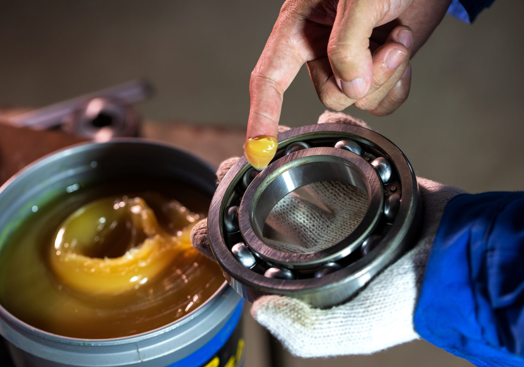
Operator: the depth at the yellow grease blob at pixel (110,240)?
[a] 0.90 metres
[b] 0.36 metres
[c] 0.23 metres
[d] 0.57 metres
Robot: [d] 0.57 metres
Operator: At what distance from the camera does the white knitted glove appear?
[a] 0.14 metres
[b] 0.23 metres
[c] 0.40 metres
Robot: [c] 0.40 metres
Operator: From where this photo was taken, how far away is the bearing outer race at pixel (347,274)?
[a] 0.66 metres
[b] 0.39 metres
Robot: [b] 0.39 metres
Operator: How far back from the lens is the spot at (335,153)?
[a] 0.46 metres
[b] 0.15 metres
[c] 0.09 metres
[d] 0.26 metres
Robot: [a] 0.46 metres
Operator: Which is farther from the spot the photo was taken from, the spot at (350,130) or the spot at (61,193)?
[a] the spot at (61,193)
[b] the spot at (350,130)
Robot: [a] the spot at (61,193)
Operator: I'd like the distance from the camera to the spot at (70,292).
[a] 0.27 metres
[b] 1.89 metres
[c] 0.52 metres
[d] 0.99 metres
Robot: [c] 0.52 metres
